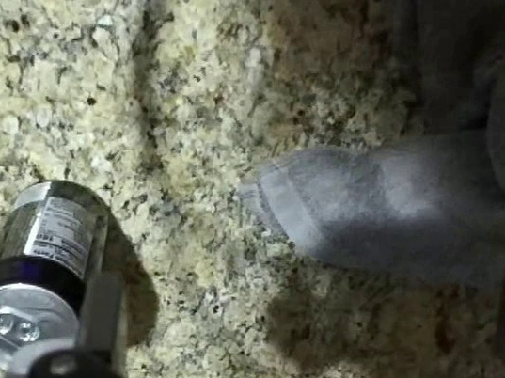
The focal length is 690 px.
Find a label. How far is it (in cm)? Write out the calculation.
Pixel: (59, 234)
Edges: (33, 223), (90, 245)
Apparent span = sqrt((90 - 33)^2 + (245 - 223)^2) = 61 px
Real span: about 3.2 cm
Depth = focal length * real span / apparent span = 690 * 3.2 / 61 = 36.2 cm
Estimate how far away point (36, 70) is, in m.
0.401
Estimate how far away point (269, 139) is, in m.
0.424
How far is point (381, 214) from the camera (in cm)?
37.6
